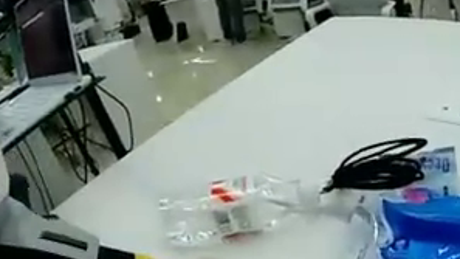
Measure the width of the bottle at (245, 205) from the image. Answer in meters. 0.058
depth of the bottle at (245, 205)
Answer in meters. 0.318
